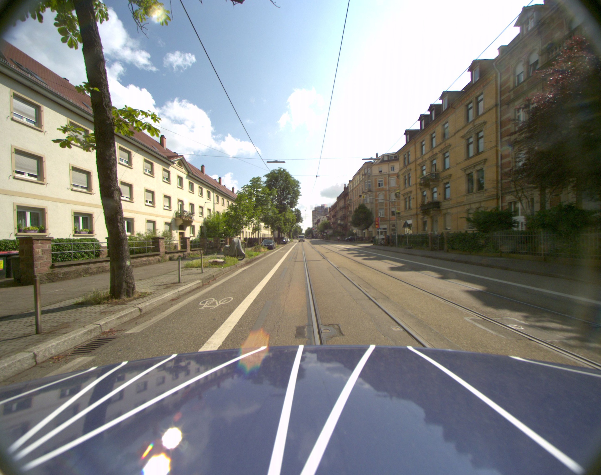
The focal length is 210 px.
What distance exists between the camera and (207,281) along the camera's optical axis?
825 cm

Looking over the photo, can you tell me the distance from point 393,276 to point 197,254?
1534 centimetres

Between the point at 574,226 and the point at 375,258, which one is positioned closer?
the point at 574,226

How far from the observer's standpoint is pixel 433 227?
27.9 metres

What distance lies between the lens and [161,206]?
881 inches

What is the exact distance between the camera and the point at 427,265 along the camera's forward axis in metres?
11.1

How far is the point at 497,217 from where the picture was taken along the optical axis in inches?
577

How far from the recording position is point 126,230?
709 inches

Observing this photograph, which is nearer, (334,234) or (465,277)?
(465,277)

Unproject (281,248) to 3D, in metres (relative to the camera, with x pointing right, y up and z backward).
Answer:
(-3.04, -1.31, -31.90)

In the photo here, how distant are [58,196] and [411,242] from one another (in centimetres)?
2839

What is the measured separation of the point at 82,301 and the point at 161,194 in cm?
2007

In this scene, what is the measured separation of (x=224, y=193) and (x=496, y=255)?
127 feet

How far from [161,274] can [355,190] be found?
63668 mm

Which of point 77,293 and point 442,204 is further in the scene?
point 442,204

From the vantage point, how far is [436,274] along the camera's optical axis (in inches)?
337

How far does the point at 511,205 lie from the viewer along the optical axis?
57.3 feet

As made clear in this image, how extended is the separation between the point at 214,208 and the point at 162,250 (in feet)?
69.2

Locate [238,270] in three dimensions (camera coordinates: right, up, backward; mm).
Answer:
(-3416, -1662, -11496)

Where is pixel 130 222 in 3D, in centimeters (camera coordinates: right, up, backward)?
(-1499, 150, -1851)

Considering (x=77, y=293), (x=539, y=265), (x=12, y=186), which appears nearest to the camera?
(x=77, y=293)

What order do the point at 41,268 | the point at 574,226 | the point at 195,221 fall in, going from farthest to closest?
the point at 195,221 > the point at 574,226 > the point at 41,268

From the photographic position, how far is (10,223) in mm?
10713
